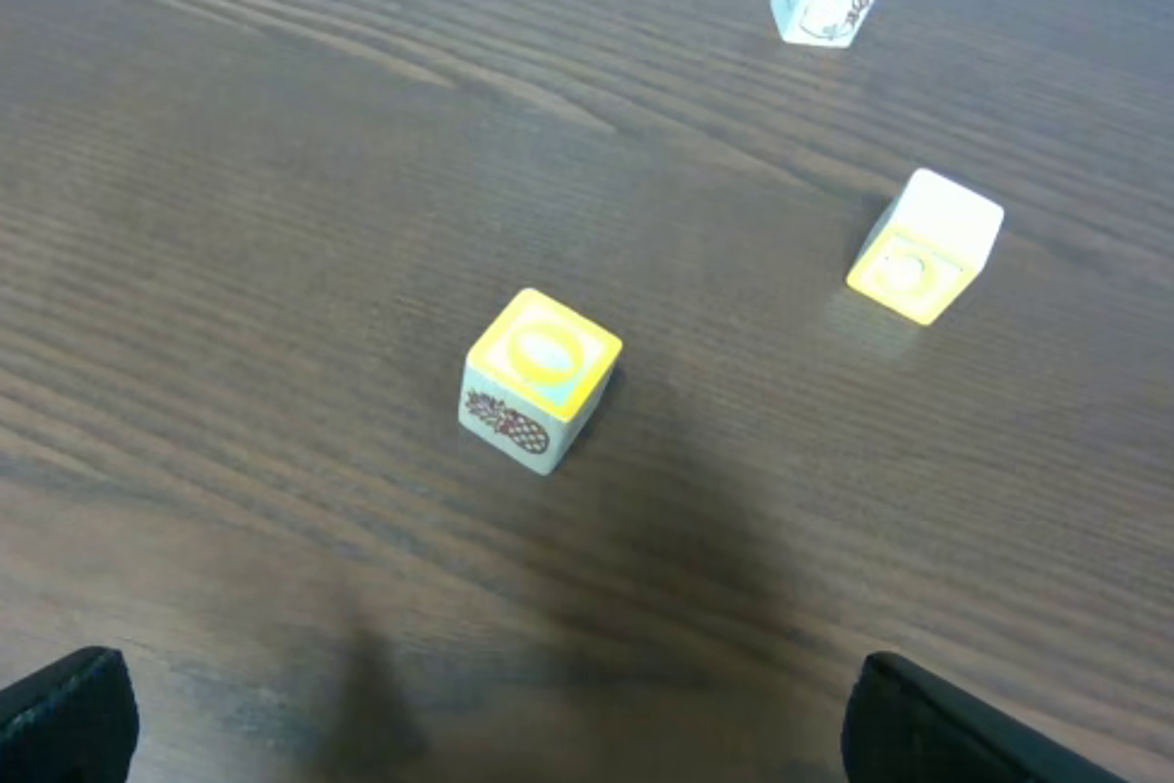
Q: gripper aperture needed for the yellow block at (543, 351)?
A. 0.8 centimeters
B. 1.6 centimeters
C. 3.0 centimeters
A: C
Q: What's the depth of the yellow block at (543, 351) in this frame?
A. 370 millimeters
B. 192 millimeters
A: B
